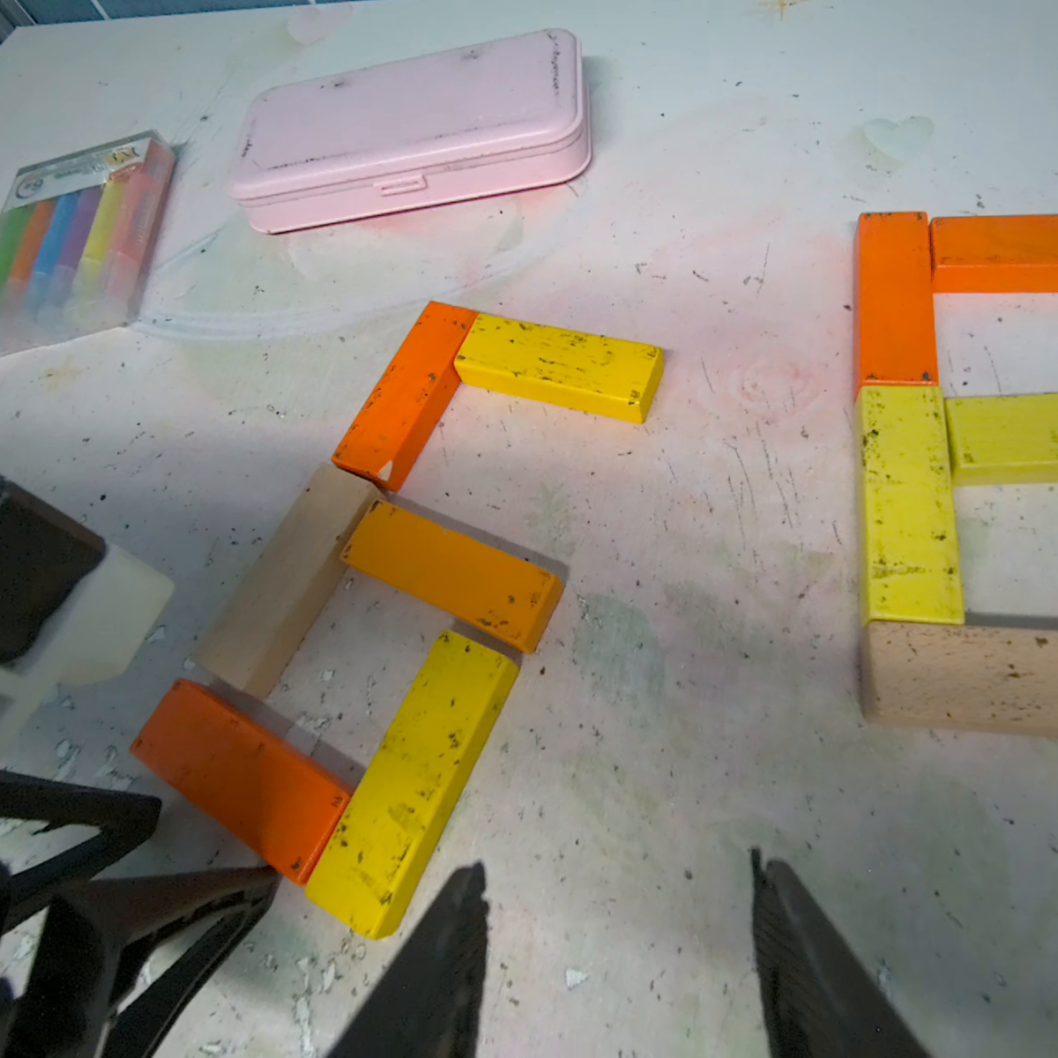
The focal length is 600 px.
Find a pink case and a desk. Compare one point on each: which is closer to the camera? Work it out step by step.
Pink case: pixel (409, 118), depth ≈ 31.9 cm
Desk: pixel (666, 733), depth ≈ 20.8 cm
Depths: 20.8 < 31.9
Answer: desk
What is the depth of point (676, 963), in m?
0.180
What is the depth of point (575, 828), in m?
0.200
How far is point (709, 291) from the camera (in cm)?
28.2
